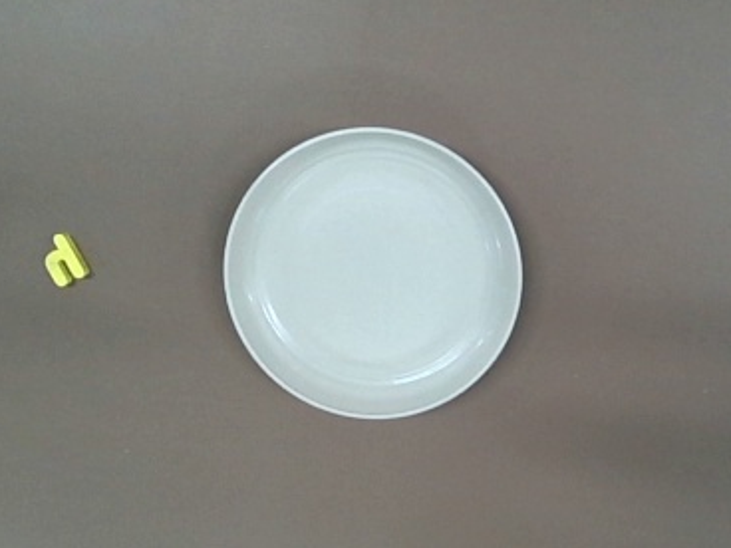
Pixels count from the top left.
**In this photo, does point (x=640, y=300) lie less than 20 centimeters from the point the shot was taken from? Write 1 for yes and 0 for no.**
0

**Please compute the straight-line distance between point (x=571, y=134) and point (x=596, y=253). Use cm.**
Approx. 8.3 centimeters.

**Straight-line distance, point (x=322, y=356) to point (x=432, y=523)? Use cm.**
Approx. 15.5 centimeters.

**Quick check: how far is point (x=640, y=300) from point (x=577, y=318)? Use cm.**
Approx. 4.6 centimeters.

